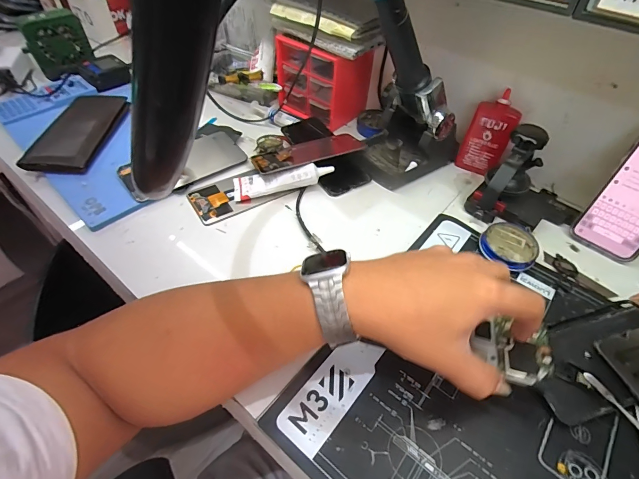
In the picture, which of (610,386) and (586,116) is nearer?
(610,386)

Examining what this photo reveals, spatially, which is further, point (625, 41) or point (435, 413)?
point (625, 41)

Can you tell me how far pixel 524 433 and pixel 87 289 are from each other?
30.53 inches

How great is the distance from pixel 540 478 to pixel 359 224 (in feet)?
0.997

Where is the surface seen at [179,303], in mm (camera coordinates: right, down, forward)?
(-113, 52, 288)

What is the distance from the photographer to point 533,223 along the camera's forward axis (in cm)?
45.8

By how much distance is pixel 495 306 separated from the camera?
0.268 meters

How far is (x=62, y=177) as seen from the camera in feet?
1.615

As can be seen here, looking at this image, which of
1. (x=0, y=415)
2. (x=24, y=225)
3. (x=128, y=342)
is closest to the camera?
(x=0, y=415)

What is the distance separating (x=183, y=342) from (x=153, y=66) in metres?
0.238

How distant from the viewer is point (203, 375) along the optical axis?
11.12 inches

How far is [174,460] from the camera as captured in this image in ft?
3.150

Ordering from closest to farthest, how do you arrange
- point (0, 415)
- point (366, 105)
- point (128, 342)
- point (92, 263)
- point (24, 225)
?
point (0, 415)
point (128, 342)
point (92, 263)
point (366, 105)
point (24, 225)

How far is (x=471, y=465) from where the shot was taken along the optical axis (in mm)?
286

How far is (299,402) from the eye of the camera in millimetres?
312

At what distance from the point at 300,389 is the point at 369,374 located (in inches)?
2.58

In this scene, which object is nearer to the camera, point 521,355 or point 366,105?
point 521,355

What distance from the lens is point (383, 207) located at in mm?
488

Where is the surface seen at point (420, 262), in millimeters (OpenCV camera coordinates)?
(82, 19, 290)

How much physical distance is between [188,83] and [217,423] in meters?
1.135

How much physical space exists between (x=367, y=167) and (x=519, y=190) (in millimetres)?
205

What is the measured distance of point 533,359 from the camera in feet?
1.001

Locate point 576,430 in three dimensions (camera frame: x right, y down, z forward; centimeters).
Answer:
(22.1, 16.4, 30.6)
